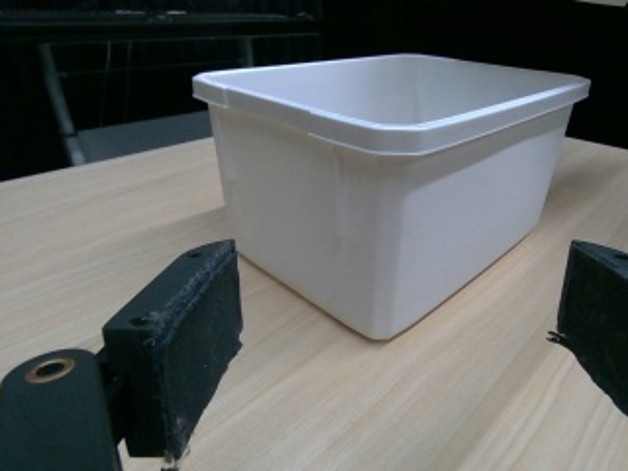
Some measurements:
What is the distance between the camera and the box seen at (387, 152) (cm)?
Its depth is about 18.5 centimetres.

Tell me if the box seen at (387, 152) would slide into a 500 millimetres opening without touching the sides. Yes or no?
Yes.

